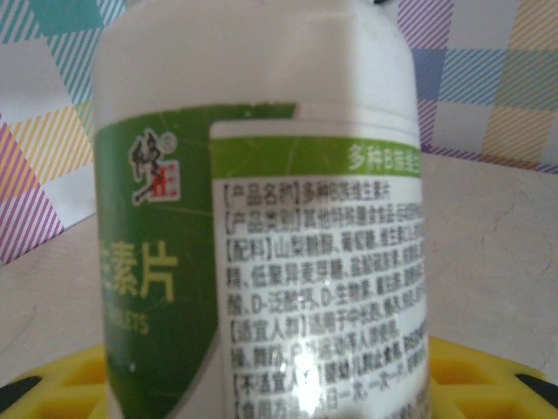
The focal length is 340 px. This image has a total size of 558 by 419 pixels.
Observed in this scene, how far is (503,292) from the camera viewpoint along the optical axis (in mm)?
344

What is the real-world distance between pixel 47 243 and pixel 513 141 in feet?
2.516

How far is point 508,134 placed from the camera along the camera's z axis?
58.3 centimetres

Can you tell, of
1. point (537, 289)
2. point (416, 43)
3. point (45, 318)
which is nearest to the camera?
point (537, 289)

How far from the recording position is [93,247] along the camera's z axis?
1.557 feet

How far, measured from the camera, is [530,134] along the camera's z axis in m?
0.564

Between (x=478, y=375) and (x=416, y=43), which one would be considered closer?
(x=478, y=375)

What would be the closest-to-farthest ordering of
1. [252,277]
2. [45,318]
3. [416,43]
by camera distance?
[252,277]
[45,318]
[416,43]

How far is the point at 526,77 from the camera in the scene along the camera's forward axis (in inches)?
20.91

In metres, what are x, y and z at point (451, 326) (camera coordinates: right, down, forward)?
(0.166, 0.108, 0.319)

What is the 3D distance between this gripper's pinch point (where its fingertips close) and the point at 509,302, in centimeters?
33.9

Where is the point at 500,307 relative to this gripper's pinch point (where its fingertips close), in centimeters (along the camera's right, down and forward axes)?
(22.0, 5.9, 23.8)

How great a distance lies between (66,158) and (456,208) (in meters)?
0.564

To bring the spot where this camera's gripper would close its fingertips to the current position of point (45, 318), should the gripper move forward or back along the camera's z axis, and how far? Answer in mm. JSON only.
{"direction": "forward", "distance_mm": 282}

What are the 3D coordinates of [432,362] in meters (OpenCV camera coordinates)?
(0.032, 0.031, 0.069)

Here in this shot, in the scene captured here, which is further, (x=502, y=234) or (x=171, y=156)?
(x=502, y=234)

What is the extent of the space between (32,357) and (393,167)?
40.9cm

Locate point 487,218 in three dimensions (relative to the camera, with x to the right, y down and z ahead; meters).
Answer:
(0.282, 0.011, 0.447)

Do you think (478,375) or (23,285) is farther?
(23,285)

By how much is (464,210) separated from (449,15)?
32.9 centimetres

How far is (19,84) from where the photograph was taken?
1.418 ft

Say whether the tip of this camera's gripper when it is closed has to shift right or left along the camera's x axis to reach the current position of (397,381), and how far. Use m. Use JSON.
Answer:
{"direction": "right", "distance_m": 0.019}

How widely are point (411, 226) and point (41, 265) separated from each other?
52.0 centimetres

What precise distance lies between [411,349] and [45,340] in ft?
1.331

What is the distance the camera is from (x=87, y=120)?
1.674 feet

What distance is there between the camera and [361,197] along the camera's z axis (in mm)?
53

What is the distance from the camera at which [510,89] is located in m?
0.550
